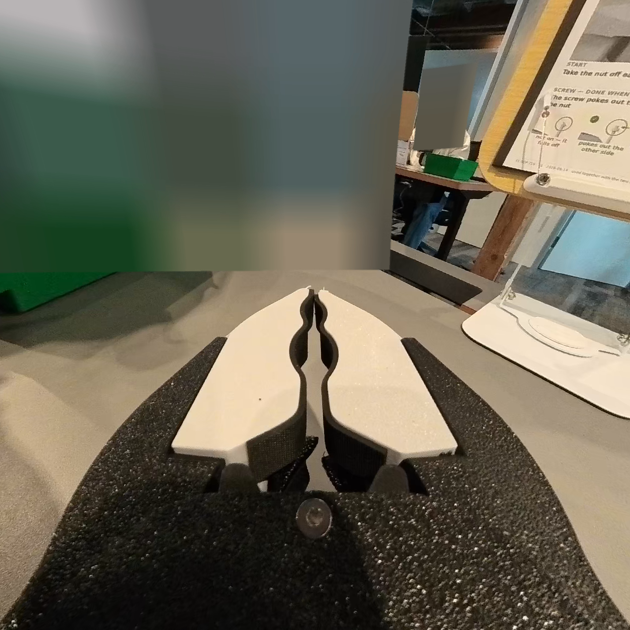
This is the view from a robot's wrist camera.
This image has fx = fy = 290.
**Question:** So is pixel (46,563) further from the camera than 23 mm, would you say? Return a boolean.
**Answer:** True

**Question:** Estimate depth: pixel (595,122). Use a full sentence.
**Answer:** Along the camera's viewing axis, pixel (595,122) is 290 mm out.

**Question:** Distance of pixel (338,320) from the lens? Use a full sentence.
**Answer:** Along the camera's viewing axis, pixel (338,320) is 104 mm out.

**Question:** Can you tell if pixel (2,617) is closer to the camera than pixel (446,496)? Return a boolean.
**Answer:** False

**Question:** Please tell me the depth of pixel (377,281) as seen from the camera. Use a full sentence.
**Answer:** From the lens, pixel (377,281) is about 431 mm away.

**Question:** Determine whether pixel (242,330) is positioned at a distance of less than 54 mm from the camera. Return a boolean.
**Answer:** False

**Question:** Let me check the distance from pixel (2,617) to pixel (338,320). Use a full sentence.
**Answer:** A string stretched from pixel (2,617) to pixel (338,320) would measure 163 mm.

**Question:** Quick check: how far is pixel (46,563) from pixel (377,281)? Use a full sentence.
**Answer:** A string stretched from pixel (46,563) to pixel (377,281) would measure 416 mm.

